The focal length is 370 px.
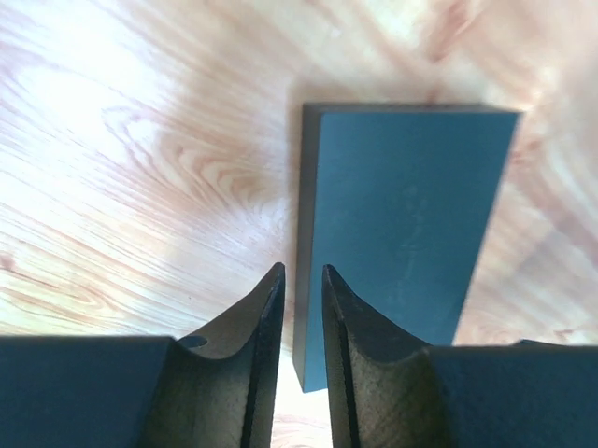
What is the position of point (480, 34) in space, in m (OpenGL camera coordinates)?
(0.083, 0.091, -0.171)

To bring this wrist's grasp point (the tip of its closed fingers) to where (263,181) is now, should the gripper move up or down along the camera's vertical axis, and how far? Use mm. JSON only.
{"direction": "up", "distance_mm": 42}

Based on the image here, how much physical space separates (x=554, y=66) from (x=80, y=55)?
0.728 feet

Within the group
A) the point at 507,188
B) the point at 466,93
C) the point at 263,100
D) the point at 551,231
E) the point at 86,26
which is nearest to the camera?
the point at 86,26

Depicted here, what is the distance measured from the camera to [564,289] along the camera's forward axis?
11.12 inches

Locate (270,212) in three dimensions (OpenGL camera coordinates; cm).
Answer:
(-1.7, 0.7, -18.0)

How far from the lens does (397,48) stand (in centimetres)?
16.2

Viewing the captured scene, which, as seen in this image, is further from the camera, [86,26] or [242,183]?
[242,183]

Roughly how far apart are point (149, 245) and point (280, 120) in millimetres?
83

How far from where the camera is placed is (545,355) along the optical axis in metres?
0.032

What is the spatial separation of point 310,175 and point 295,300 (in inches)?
3.08

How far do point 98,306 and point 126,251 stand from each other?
0.111ft

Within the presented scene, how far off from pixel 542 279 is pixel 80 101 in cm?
30.6

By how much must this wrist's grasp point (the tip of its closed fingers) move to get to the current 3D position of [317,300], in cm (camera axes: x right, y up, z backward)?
(0.7, -1.6, -3.2)

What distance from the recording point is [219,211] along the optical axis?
0.565ft

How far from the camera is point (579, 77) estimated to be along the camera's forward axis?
198 millimetres

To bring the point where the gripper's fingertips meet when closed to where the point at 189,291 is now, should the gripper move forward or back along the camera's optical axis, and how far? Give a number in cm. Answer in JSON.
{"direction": "forward", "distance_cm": 3.8}

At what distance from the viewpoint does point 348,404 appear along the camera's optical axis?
0.226 ft

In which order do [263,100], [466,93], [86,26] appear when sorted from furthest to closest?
[466,93] > [263,100] > [86,26]

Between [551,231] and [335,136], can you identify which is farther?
[551,231]

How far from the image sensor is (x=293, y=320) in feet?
0.706

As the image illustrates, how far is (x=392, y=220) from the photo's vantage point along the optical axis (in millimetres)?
171

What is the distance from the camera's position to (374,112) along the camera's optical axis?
0.146 meters

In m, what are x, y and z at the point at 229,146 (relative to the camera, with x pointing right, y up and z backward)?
(-0.033, 0.035, -0.160)

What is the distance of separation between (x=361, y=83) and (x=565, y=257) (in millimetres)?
212

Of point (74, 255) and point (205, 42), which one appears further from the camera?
point (74, 255)

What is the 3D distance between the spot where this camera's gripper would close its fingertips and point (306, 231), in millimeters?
31
